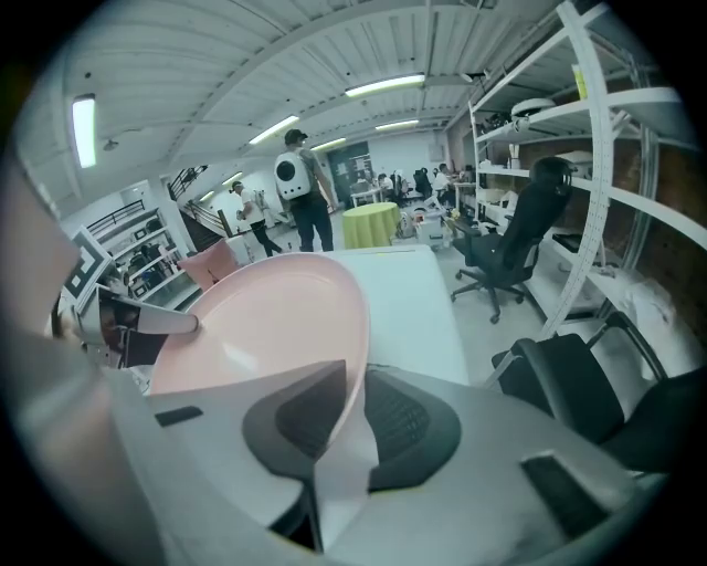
[INFO] true distance the spot at x=475, y=315 to the spot at x=464, y=248: 21.4 in.
[INFO] the spot at x=240, y=145 vs the spot at x=464, y=248 nearer: The spot at x=464, y=248.
[INFO] measured distance the spot at x=284, y=171 to the spot at x=465, y=337: 78.3 in.
[INFO] point-to-point distance the spot at x=240, y=145–the spot at x=468, y=259: 216.6 in.
[INFO] camera depth of the spot at x=462, y=218: 80.5 in.
